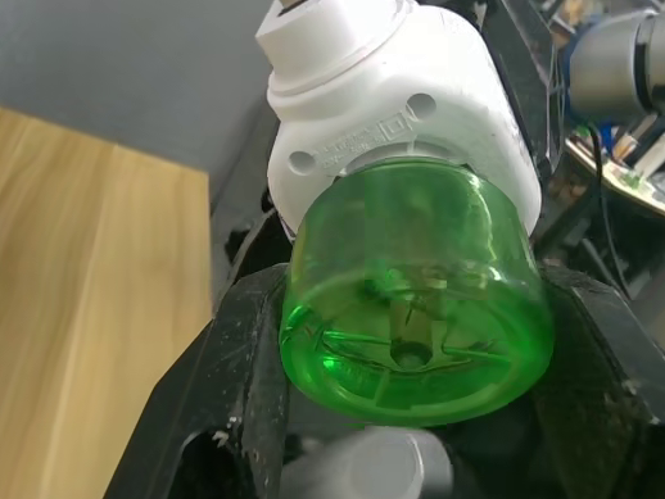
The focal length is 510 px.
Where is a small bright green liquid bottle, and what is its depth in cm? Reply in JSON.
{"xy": [417, 325], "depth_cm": 7.6}
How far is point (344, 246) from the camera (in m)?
0.08
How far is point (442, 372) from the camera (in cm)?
8.1
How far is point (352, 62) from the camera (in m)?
0.09
